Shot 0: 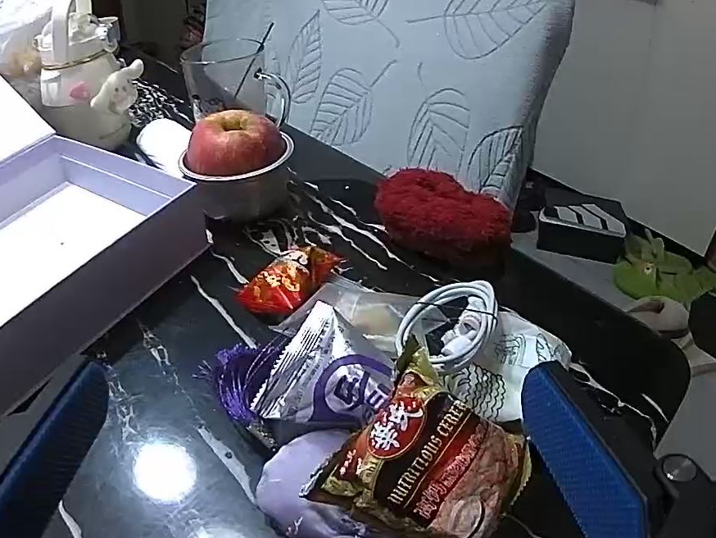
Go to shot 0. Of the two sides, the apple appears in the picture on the left.
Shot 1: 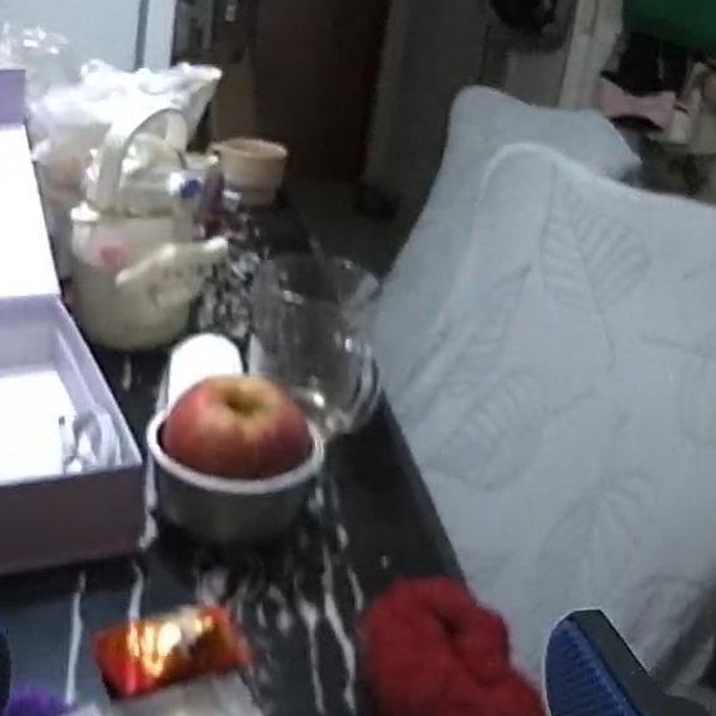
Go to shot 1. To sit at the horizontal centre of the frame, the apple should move right.
